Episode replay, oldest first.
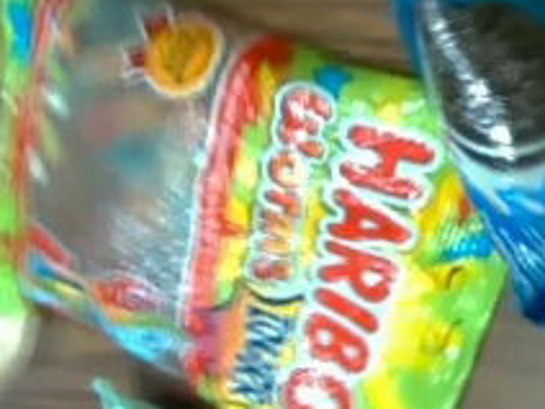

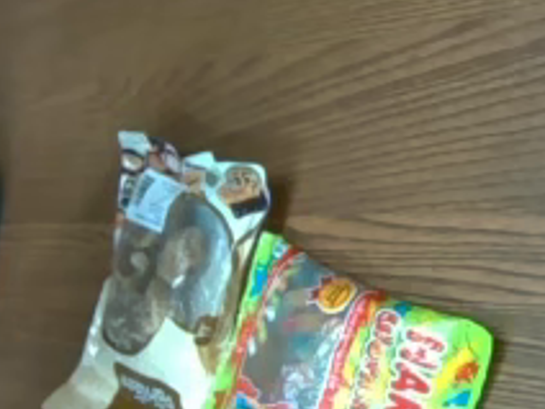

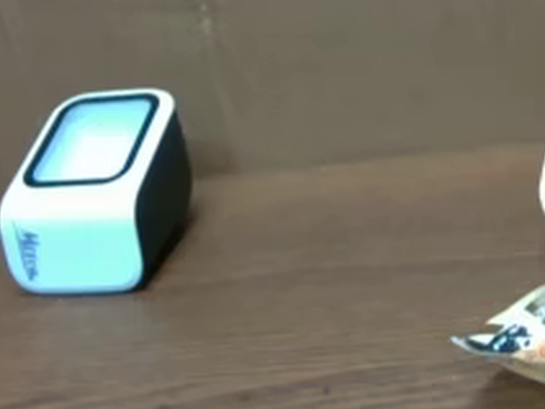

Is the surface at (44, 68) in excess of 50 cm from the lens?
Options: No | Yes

Yes

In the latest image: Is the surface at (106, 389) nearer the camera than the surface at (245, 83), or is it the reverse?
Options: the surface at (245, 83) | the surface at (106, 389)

the surface at (106, 389)

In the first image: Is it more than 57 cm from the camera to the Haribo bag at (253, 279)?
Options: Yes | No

No

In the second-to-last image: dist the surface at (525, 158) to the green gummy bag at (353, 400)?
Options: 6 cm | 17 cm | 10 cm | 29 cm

17 cm

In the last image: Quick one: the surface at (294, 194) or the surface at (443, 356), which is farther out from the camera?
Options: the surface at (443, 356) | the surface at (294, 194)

the surface at (294, 194)

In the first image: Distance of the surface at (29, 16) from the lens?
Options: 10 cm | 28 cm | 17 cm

28 cm

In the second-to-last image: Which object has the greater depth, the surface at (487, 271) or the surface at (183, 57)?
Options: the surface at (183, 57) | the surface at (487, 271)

the surface at (183, 57)

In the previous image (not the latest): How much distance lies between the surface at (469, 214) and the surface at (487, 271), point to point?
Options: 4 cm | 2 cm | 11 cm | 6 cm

4 cm

